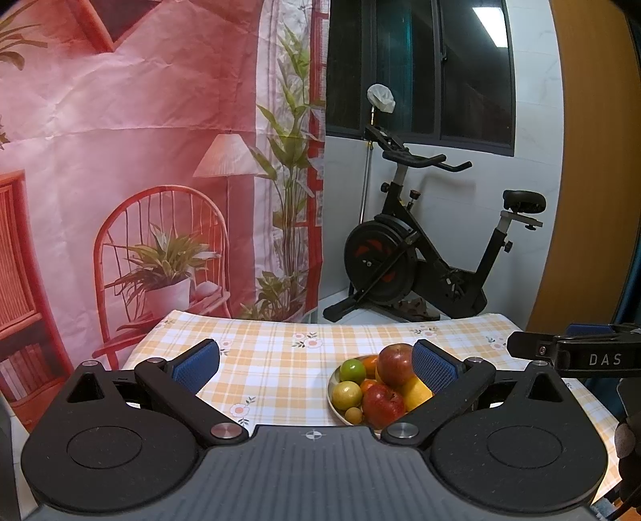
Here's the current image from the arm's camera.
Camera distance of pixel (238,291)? 0.93 m
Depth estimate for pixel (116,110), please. 0.46 m
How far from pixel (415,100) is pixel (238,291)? 1.61 m
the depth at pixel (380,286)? 1.62 m
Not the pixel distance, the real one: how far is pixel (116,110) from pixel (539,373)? 0.72 m
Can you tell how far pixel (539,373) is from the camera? 0.07 m
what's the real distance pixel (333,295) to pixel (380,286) 0.37 m
